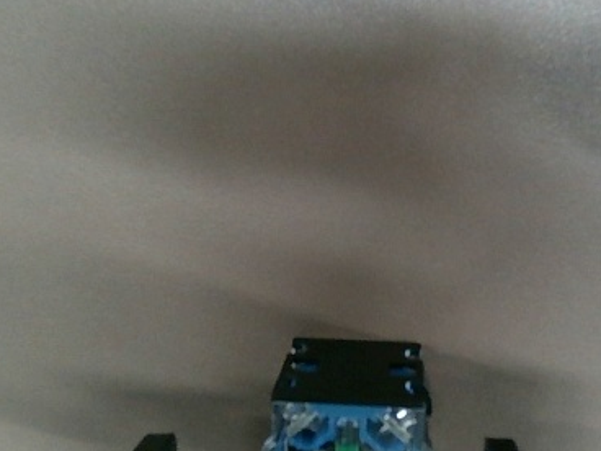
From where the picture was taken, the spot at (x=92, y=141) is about 14.9cm away.
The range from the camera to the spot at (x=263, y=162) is 14.5cm.
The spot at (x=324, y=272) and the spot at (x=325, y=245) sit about 0.7cm from each other.
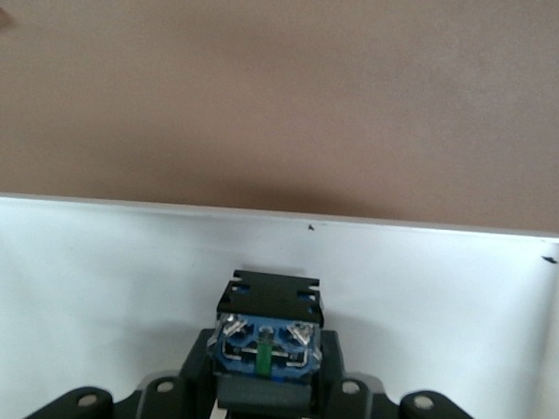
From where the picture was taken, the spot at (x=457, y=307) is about 15.2cm away.
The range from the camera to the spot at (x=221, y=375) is 13.8cm.
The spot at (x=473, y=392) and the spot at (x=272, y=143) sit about 26.3cm from each other.
